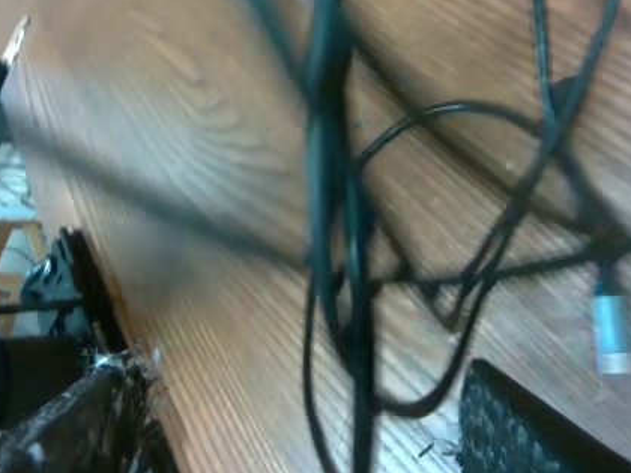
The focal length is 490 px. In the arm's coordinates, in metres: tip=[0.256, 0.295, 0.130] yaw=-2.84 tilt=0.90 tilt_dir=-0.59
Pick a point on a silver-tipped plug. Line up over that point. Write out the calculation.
Silver-tipped plug: at (610, 329)
Spot straight below the gripper: (520, 347)
Offset right in the image ≈ 0.034 m
Offset up in the image ≈ 0.008 m
Image right, in the arm's axes = (cos(yaw), sin(yaw)) = (cos(-2.84), sin(-2.84)) = (-0.955, -0.297)
Image up, in the arm's axes = (-sin(yaw), cos(yaw)) = (0.297, -0.955)
Move = offset right × image right + offset up × image up = 0.034 × (-0.955, -0.297) + 0.008 × (0.297, -0.955) = (-0.030, -0.018) m
New position = tip + move = (0.256, 0.295) + (-0.030, -0.018) = (0.226, 0.277) m
Distance to move = √((-0.030)² + (-0.018)²) = 0.035 m
Lined up before the move (within 0.02 m)? 0.035 ≥ 0.02, so no
